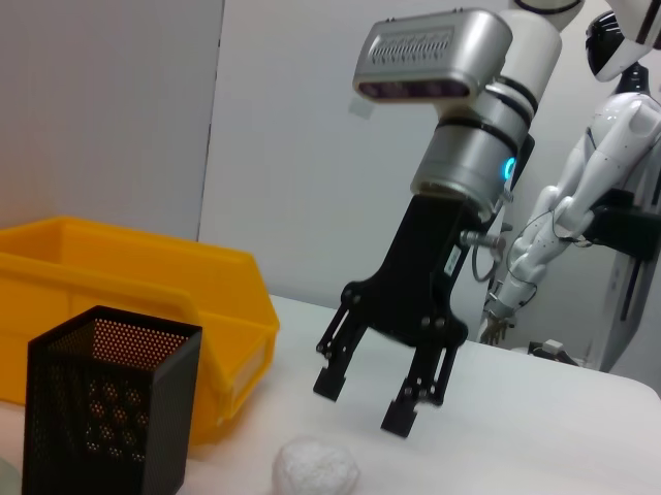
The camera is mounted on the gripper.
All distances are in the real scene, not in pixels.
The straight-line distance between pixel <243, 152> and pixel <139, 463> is 550 mm.
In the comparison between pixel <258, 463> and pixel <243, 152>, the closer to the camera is pixel <258, 463>.
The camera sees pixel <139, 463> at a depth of 336 mm.
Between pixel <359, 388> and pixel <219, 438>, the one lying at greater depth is pixel <359, 388>.
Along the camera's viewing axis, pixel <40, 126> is 525 mm out.
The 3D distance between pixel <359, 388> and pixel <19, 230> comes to 325 mm.
